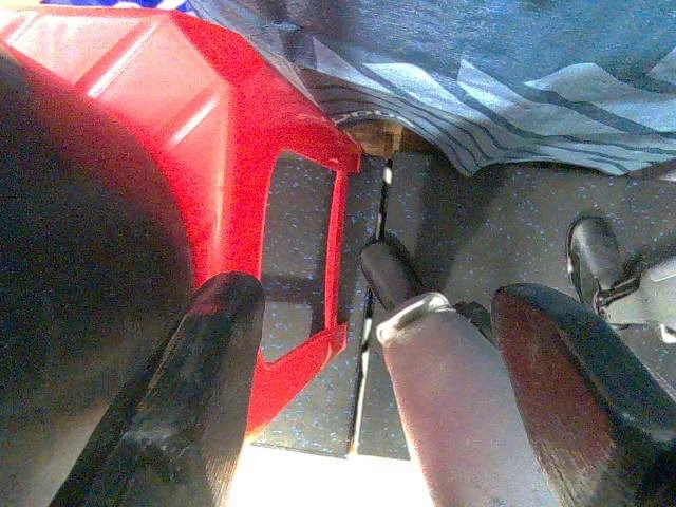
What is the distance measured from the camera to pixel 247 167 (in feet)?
0.80

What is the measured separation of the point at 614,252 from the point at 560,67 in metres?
0.43

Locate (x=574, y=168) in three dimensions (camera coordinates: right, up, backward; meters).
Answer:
(0.342, 0.124, -0.634)

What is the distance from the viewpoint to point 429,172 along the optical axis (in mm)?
658

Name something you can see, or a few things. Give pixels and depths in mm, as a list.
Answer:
- red stool (227,138): 226 mm
- speckled dark floor (475,211): 660 mm

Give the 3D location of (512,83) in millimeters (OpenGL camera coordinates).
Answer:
(127, 126, -321)

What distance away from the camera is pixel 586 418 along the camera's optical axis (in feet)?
0.21

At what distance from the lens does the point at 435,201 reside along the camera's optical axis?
2.178ft

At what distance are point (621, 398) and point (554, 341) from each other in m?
0.01

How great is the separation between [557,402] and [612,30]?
246mm

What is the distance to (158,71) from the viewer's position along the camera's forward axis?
0.736ft

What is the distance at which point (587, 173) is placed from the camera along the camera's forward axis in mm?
634

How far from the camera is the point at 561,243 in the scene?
2.144 feet

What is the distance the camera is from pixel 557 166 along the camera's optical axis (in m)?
0.64

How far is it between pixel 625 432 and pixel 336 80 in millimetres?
409

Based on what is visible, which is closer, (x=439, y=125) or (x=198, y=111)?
(x=198, y=111)

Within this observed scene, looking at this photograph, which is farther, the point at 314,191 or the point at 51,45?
the point at 314,191

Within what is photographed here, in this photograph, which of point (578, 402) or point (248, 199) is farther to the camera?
point (248, 199)
